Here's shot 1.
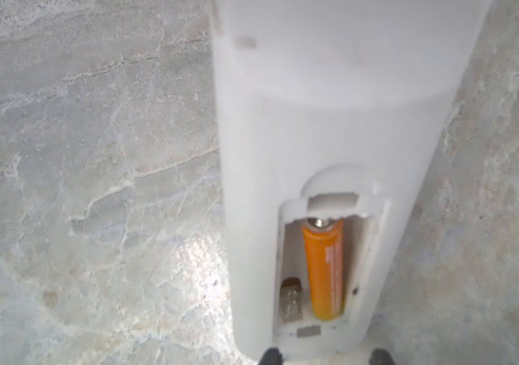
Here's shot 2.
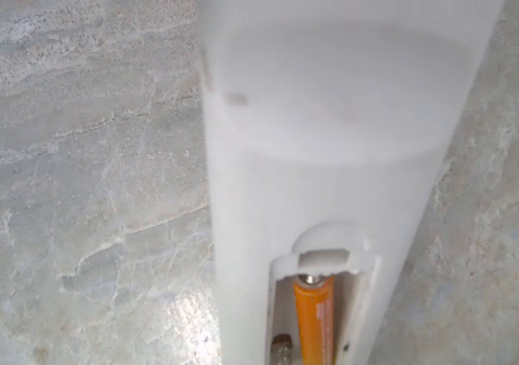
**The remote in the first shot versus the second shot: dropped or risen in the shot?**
risen

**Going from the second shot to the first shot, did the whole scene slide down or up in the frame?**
up

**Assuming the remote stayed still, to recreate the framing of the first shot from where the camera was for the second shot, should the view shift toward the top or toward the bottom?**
toward the bottom

